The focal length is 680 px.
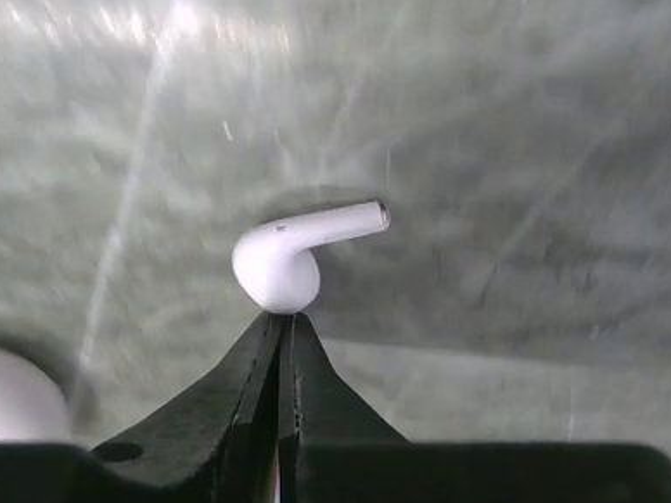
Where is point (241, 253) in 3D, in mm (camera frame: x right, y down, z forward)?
(-20, 0, 141)

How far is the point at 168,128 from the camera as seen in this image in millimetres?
130

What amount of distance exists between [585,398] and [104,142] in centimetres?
11.8

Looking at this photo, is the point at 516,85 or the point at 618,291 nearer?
the point at 516,85

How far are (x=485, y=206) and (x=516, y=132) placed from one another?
16 millimetres

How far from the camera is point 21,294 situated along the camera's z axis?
0.527ft

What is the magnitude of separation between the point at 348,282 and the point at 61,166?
65 millimetres

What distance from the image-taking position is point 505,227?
0.13 metres

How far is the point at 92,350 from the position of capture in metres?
0.17

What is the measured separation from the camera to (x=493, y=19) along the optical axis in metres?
0.11

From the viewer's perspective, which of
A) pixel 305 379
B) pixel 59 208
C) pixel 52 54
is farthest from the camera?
pixel 59 208

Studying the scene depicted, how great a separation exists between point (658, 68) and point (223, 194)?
3.20 inches

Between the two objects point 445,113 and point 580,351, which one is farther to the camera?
point 580,351

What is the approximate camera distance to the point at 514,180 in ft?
0.42

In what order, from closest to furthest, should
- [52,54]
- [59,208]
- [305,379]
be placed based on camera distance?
[305,379], [52,54], [59,208]

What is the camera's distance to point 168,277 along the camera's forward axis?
0.497ft

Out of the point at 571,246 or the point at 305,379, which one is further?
the point at 571,246

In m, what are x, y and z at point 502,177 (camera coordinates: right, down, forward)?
(0.031, -0.014, 0.127)

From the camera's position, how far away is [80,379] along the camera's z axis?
0.575 ft

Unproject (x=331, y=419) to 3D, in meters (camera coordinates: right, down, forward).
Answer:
(-0.001, 0.021, 0.087)

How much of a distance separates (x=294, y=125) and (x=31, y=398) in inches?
3.74

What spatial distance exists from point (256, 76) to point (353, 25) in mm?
20

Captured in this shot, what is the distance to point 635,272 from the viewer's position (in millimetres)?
135
